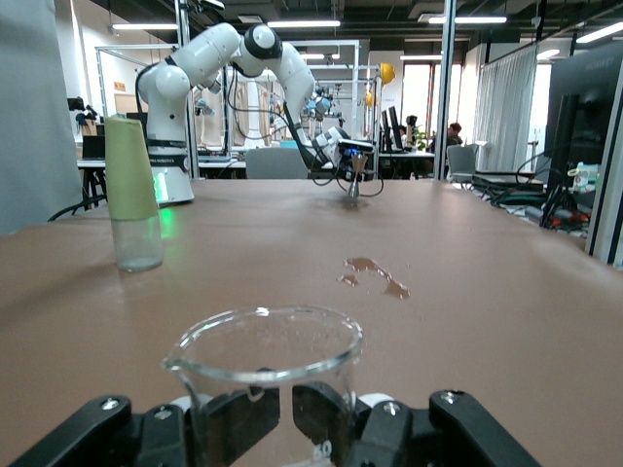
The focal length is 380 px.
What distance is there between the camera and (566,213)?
951mm

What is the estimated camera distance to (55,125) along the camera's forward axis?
68.06 inches

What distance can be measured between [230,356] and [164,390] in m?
0.23

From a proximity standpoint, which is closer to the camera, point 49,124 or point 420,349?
point 420,349

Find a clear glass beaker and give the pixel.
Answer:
(264, 375)

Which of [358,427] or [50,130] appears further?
[50,130]

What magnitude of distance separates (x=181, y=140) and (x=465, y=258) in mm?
865

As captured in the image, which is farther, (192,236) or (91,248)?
(192,236)

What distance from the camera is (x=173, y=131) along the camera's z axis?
3.571 feet

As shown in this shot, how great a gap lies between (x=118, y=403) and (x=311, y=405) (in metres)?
0.05

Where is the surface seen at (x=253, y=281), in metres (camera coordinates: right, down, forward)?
(-0.089, 0.069, 0.559)

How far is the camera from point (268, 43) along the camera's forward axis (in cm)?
111.8

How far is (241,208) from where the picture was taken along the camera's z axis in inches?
43.60

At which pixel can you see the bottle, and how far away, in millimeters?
(132,195), 567 millimeters

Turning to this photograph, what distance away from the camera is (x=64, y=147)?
1.80m

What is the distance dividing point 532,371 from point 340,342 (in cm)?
30.5

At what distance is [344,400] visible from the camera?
4.18 inches

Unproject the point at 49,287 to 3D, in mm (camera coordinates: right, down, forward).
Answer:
(-381, 75, 537)

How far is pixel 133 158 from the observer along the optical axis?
560 mm
